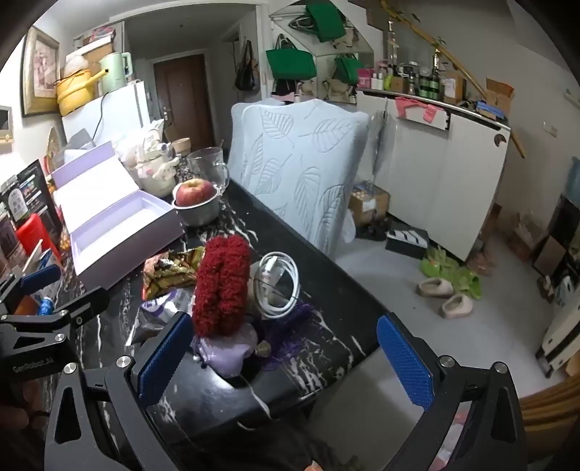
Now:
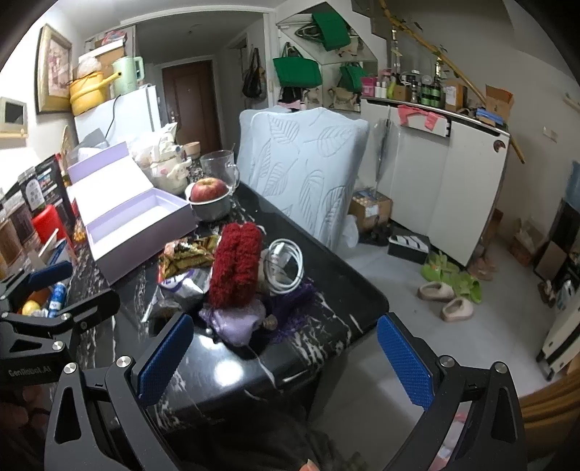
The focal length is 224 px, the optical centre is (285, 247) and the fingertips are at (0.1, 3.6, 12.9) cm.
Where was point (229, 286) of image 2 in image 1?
[213, 316]
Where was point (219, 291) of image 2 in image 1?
[203, 320]
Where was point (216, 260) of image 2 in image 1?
[198, 284]
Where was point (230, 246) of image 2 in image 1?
[212, 267]
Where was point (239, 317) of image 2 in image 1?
[228, 347]
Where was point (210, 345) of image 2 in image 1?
[199, 372]
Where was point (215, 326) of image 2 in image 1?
[203, 354]
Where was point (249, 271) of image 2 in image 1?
[236, 298]
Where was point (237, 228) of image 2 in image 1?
[223, 242]
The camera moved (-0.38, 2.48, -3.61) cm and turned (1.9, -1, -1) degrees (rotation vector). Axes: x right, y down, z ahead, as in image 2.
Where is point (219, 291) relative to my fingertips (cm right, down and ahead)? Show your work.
Match in image 1: (203, 320)
Lens distortion: too large to triangulate
Depth ≈ 21.4 cm
Right of the camera ≈ -6.6 cm
Down from the camera ≈ 4.4 cm
From the fingertips = (right, down, depth) - fingertips = (-6.6, 4.4, 21.4) - (0.1, 3.6, 12.9) = (-6.7, 0.8, 8.5) cm
Between the fingers? no
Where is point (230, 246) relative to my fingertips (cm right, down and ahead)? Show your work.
Match in image 1: (212, 267)
Lens distortion: small
Corrected for the turn = (212, 267) rotated by (-1.9, 1, 1) degrees = (216, 273)
Shift in y = 273 - 246 = 27 px
Pixels from centre = 273 - 247 = 26 px
Depth = (focal length × move down - pixels from centre × move ahead) / shift = (224 × 2.48 - 26 × (-3.61)) / 27 = (555.52 - (-93.86)) / 27 = 649.38 / 27 = 24.1 cm
Right of the camera ≈ -6.1 cm
Down from the camera ≈ -0.1 cm
From the fingertips = (right, down, depth) - fingertips = (-6.1, -0.1, 24.1) - (0.1, 3.6, 12.9) = (-6.2, -3.7, 11.2) cm
Between the fingers? no
